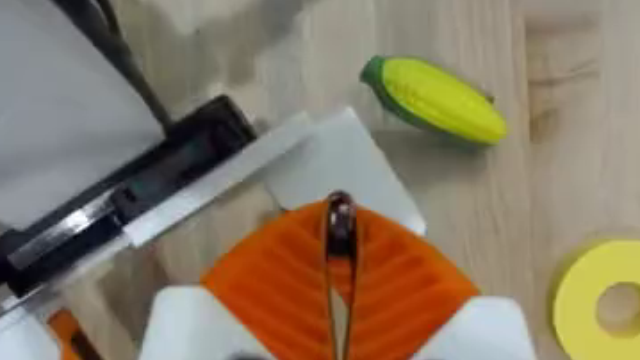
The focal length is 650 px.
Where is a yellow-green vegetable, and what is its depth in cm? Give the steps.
Location: (435, 98)
Edges: (362, 68), (506, 130)
Span in pixels = sqrt((506 - 362)^2 + (130 - 68)^2) = 157 px
Physical span ≈ 9.3 cm
Distance = focal length * physical span / span in pixels = 650 * 9.3 / 157 = 38.5 cm
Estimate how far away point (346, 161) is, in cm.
22.5
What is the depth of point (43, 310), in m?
0.237
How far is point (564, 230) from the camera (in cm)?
41.4
